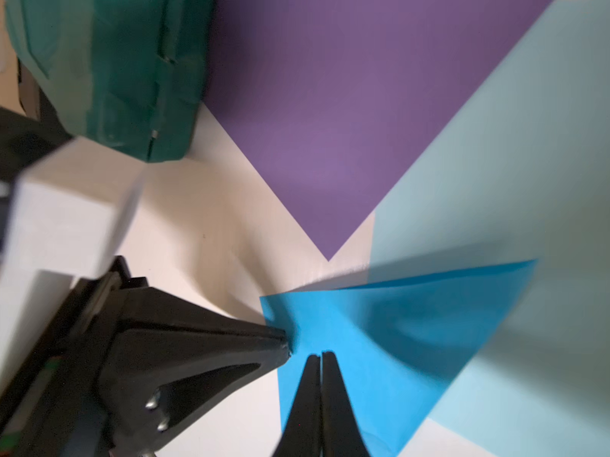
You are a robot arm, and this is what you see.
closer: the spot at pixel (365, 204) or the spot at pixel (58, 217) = the spot at pixel (58, 217)
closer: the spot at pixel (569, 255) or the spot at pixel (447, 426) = the spot at pixel (569, 255)
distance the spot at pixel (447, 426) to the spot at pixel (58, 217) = 14.9 centimeters
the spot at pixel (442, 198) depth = 9.0 centimeters
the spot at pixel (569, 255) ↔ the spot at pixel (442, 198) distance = 3.8 centimeters
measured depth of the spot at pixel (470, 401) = 9.6 centimeters
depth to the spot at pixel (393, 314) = 10.8 centimeters
